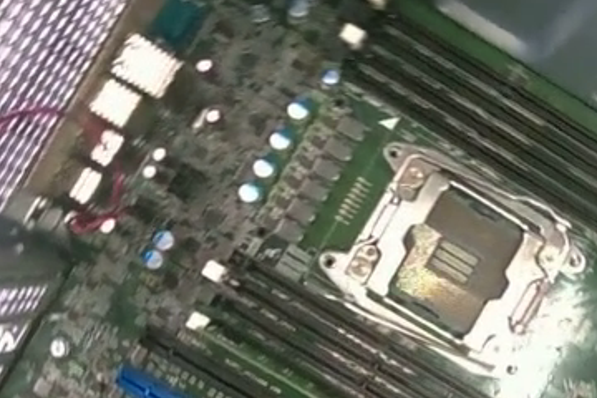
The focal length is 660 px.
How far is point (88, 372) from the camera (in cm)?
29.0
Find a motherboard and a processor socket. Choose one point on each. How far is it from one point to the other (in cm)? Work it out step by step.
Motherboard: pixel (385, 267), depth ≈ 28.7 cm
Processor socket: pixel (455, 261), depth ≈ 29.3 cm
Offset across the image ≈ 3.2 cm
Depth offset = 29.3 - 28.7 = 0.6 cm
Straight-line distance = √(offset across the image² + depth offset²) = √(3.2² + 0.6²) = 3.3 cm
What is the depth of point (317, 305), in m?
0.29
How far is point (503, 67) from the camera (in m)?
0.29
